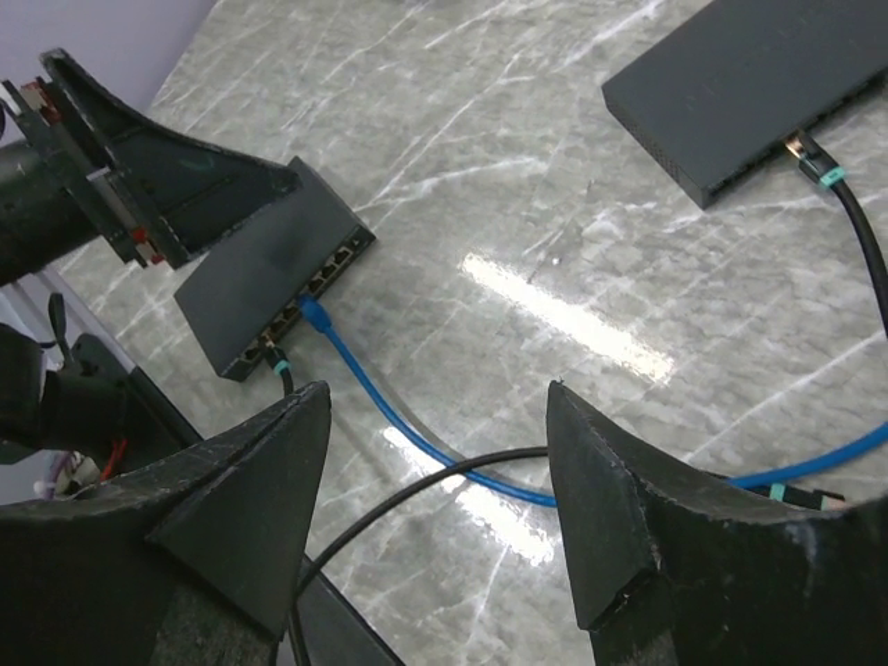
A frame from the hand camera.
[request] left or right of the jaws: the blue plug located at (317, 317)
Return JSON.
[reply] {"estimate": "left"}
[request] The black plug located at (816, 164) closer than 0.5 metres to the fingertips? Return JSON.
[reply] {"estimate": true}
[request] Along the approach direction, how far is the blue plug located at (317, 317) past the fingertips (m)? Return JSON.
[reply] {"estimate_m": 0.178}
